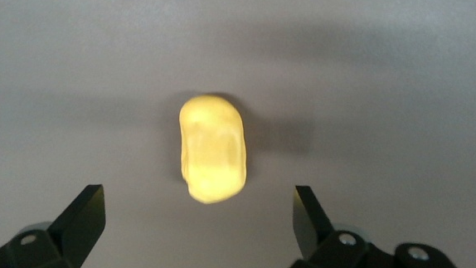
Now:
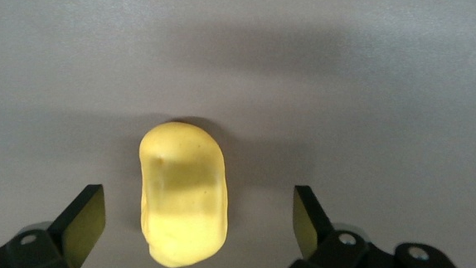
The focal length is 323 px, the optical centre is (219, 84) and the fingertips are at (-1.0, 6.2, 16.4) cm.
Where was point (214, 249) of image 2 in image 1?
[237, 189]
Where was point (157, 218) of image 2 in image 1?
[194, 166]
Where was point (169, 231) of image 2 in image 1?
[204, 173]
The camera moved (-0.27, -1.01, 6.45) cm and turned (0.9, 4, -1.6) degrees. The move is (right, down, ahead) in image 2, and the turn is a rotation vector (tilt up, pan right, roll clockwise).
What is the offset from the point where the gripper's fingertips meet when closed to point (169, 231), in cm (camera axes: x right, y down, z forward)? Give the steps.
Same point in image 1: (204, 173)
Lens distortion: small
Without the rotation = (204, 173) rotated by (-0.9, -4, 1.6) degrees = (179, 178)
Shift in y = 178 - 231 = -53 px
Pixels from centre = 178 - 84 = 94 px
Depth = (focal length * move down - pixels from centre * move ahead) / shift = (323 * (-1.01) - 94 * 6.45) / (-53) = (-326.23 - 606.3) / (-53) = -932.53 / (-53) = 17.6 cm
Right of the camera = (x - centre x) * depth / focal length = (169 - 219) * 17.6 / 323 = -2.7 cm
Down from the camera = (y - centre y) * depth / focal length = (231 - 84) * 17.6 / 323 = 8.0 cm
Offset = (right, down, depth) - fingertips = (-2.7, 8.0, 17.6) - (-1.0, 6.2, 16.4) = (-1.7, 1.8, 1.2) cm
Would closing now pinch that exact spot? no
